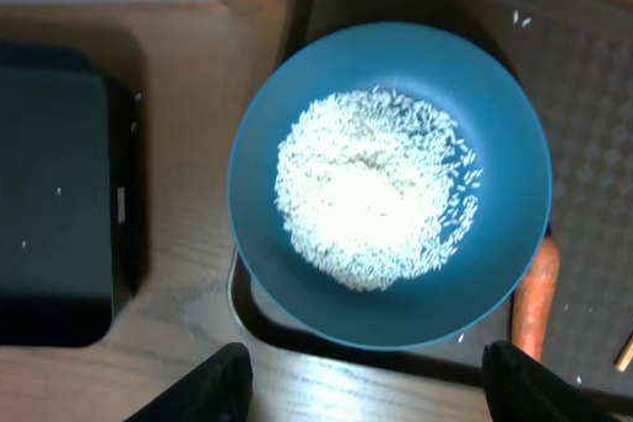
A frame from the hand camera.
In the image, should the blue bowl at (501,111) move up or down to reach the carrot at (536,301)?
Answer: Down.
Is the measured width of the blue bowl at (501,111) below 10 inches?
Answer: Yes.
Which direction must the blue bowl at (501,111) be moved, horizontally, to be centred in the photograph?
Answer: Left.
